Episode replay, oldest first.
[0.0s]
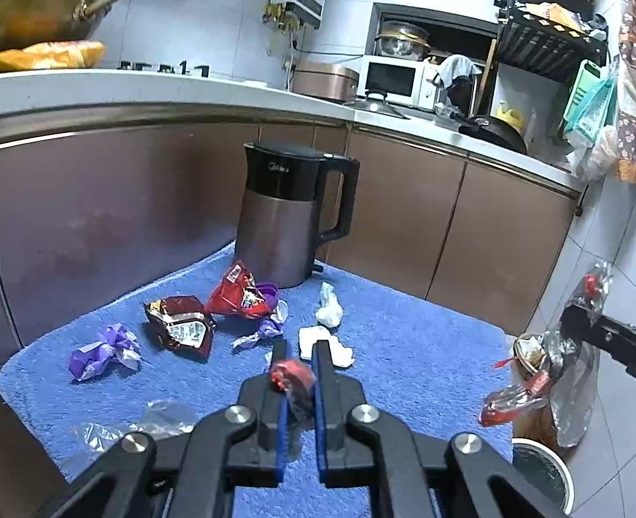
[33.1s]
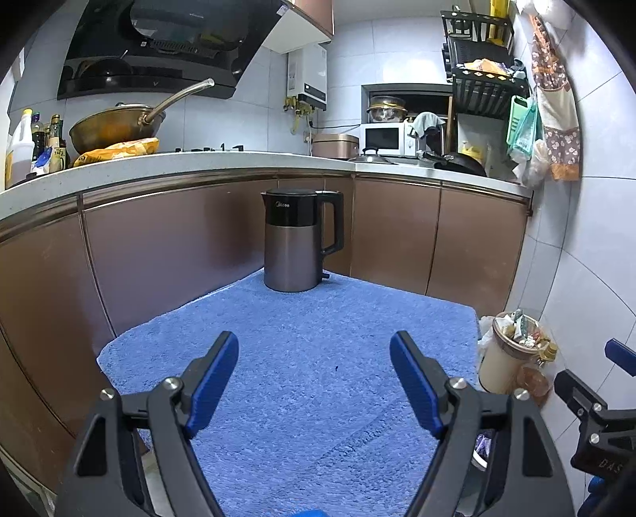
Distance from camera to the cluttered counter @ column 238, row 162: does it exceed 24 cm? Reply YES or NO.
YES
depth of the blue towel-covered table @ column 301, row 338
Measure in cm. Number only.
42.8
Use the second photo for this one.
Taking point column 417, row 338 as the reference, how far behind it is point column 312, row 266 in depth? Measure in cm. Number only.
18.8
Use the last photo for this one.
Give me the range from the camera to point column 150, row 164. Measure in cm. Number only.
37.0
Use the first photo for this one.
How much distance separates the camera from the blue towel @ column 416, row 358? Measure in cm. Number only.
47.7
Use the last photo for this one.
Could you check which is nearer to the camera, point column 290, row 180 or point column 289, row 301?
point column 289, row 301
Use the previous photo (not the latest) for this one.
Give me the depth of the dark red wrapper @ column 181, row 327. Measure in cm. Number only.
41.3
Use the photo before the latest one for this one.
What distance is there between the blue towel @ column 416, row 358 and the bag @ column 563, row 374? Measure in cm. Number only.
32.7
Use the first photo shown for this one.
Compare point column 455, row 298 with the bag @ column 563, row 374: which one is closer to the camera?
bag @ column 563, row 374
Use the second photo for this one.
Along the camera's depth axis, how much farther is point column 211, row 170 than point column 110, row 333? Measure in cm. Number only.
15.2
